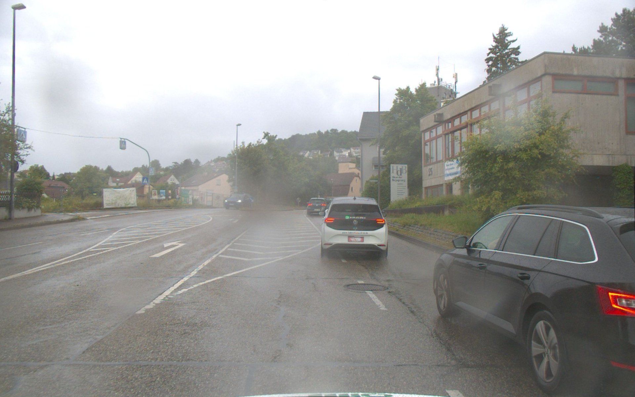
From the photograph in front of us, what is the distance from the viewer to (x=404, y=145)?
46.2 m

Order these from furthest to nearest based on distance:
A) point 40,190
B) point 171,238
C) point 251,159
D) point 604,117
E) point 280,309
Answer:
1. point 251,159
2. point 40,190
3. point 604,117
4. point 171,238
5. point 280,309

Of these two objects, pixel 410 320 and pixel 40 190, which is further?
pixel 40 190

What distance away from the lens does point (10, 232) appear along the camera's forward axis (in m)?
21.9

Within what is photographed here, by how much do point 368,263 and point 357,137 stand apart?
4591cm

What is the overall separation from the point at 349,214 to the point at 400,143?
30.4 metres

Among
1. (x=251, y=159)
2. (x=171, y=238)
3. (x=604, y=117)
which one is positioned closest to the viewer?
(x=171, y=238)

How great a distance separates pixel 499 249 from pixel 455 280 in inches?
45.5

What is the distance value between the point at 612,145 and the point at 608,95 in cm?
225

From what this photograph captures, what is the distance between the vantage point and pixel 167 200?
186 ft

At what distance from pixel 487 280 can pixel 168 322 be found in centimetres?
381

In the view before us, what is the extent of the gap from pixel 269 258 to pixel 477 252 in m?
8.05

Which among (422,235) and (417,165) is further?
(417,165)

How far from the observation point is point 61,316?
22.6 ft

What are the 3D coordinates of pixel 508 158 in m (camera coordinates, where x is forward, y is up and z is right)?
(14.87, 0.98, 5.16)

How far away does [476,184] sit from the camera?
52.0ft

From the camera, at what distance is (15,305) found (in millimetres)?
7662

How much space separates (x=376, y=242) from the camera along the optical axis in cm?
1317

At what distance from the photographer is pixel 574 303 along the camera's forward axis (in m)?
4.00

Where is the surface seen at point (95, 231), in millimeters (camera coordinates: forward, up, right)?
(22756, -1463, -9683)

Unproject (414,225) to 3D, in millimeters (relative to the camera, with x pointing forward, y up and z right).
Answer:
(22430, -1189, 3875)

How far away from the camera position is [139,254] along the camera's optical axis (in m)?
14.2

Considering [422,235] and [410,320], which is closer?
[410,320]
